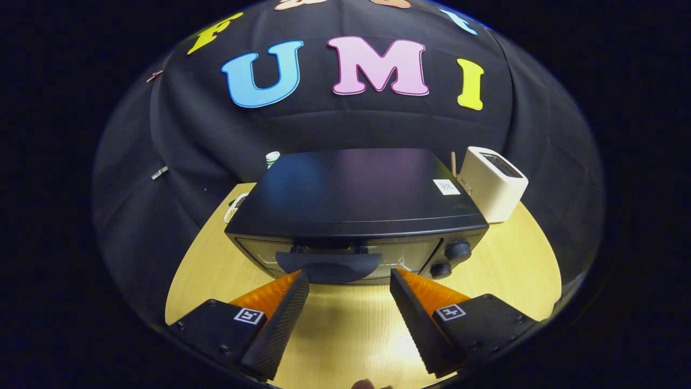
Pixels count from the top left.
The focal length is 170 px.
Is the counter at column 345, row 319 farther from the camera than the surface at column 330, row 130, or is it the other way around?
[1] the counter at column 345, row 319
[2] the surface at column 330, row 130
=> 2
Please tell me whether the surface at column 217, row 257 or the surface at column 476, row 290 is farther from the camera.
[1] the surface at column 217, row 257
[2] the surface at column 476, row 290
=> 1
What depth would a depth sensor at the camera report for the surface at column 493, row 220?
[1] 102 mm
[2] 358 mm
[3] 191 mm
[4] 54 mm
=> 2
From the camera, how far is the surface at column 271, row 119?
[1] 335 mm
[2] 601 mm
=> 2
